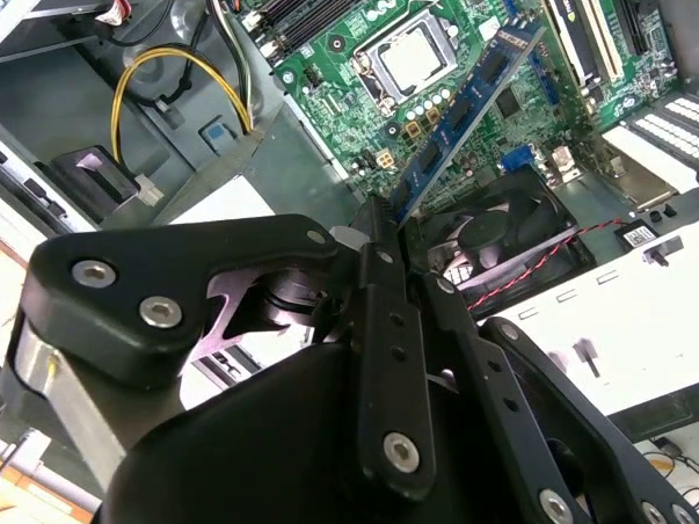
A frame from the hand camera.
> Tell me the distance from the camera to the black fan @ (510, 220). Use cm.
Roughly 28 cm
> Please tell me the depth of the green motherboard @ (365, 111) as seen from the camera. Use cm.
Roughly 35 cm
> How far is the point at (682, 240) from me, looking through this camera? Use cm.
Roughly 22 cm
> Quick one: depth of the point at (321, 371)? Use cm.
Roughly 8 cm
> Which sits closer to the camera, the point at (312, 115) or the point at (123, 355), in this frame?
The point at (123, 355)
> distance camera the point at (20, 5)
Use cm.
Roughly 19 cm
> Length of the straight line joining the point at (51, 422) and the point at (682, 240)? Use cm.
Roughly 26 cm
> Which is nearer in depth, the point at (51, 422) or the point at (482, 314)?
The point at (51, 422)
